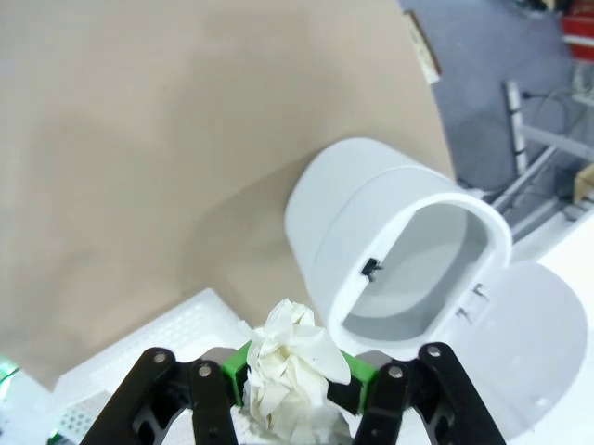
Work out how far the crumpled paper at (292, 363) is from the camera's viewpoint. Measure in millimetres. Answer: 108mm
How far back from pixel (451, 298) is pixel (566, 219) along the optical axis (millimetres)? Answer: 1381mm
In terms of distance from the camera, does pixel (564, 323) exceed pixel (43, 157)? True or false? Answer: false
